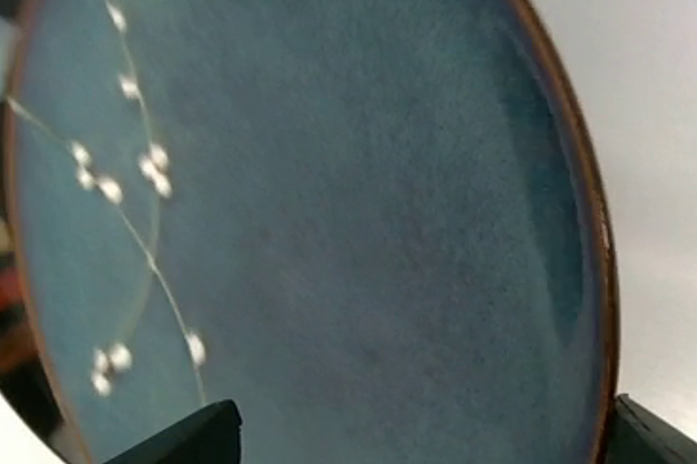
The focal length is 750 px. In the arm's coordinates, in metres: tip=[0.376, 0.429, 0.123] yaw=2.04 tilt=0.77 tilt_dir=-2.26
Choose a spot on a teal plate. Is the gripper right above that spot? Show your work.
Teal plate: pixel (348, 236)
Where the gripper would land: (458, 384)
Gap right in the picture ≈ -0.030 m
Gap up in the picture ≈ 0.033 m
Picture right, in the arm's axes = (cos(yaw), sin(yaw)) = (cos(2.04), sin(2.04)) = (-0.452, 0.892)
Picture up, in the arm's axes = (-sin(yaw), cos(yaw)) = (-0.892, -0.452)
Move = gap right × picture right + gap up × picture up = -0.030 × (-0.452, 0.892) + 0.033 × (-0.892, -0.452) = (-0.016, -0.042) m
Target = tip + move = (0.376, 0.429) + (-0.016, -0.042) = (0.360, 0.387) m
Distance to move = √((-0.016)² + (-0.042)²) = 0.045 m
Lined up (within 0.02 m)? 0.045 ≥ 0.02, so no
